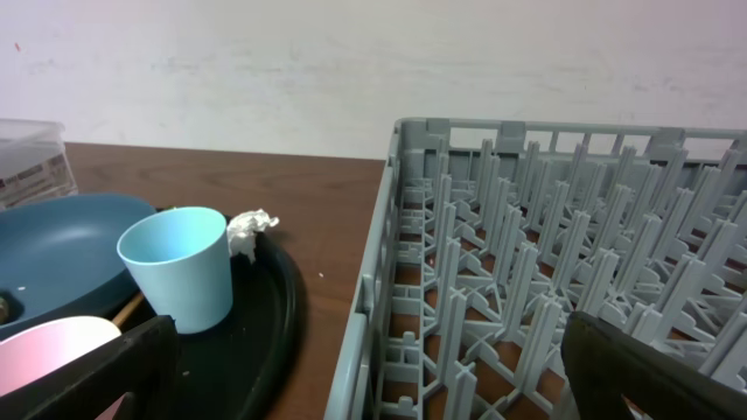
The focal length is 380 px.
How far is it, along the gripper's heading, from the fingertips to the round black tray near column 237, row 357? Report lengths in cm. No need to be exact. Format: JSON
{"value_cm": 14}

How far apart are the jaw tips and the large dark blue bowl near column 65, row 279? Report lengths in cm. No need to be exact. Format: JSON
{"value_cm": 40}

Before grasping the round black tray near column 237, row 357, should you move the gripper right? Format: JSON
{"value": false}

